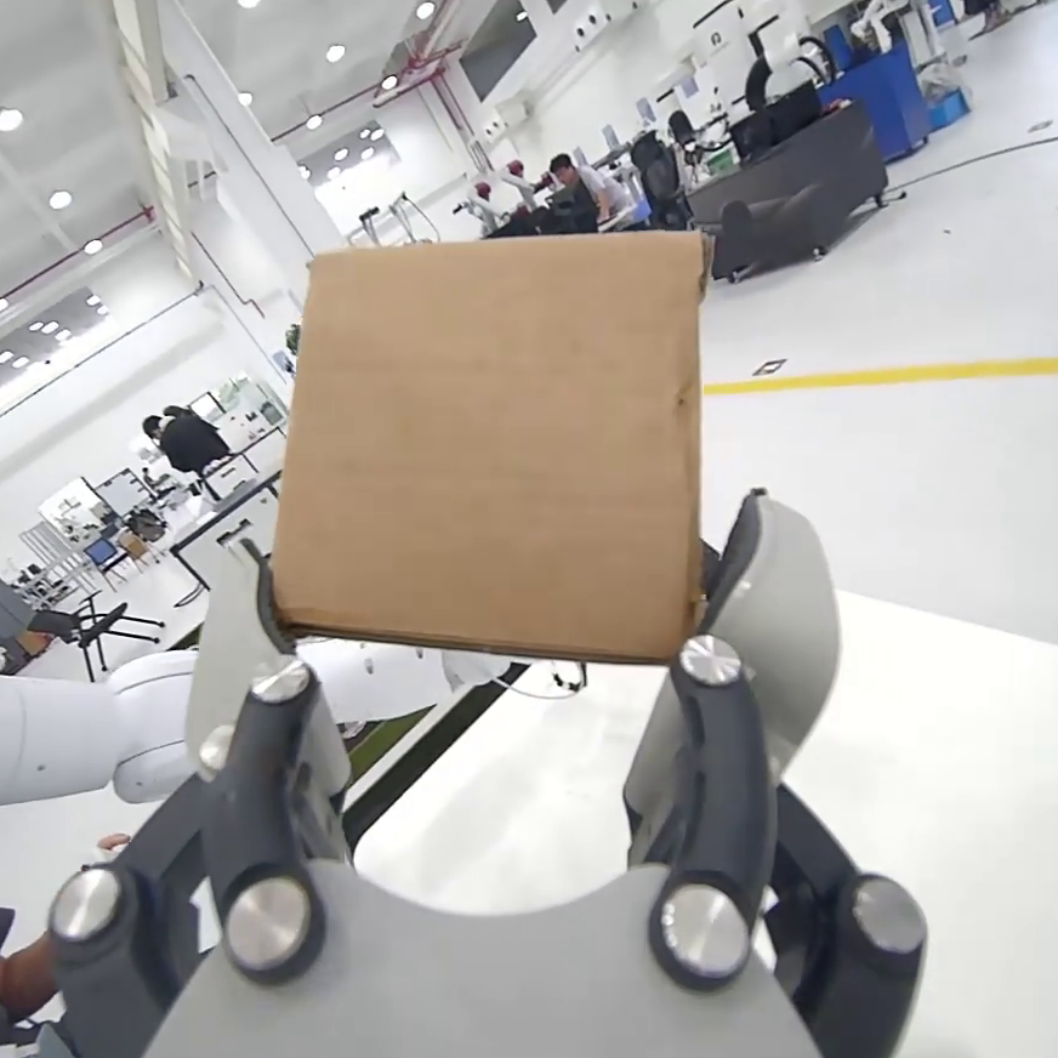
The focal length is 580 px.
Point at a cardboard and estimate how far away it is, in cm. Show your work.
Pixel: (494, 477)
Opposite edges: (289, 439), (699, 448)
Span in pixels = √((699 − 289)² + (448 − 439)²) = 410 px
Physical span ≈ 7.4 cm
Depth = focal length × physical span / span in pixels = 580 × 7.4 / 410 = 10.5 cm
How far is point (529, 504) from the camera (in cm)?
9.9
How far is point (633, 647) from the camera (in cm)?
9.1
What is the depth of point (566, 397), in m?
0.102
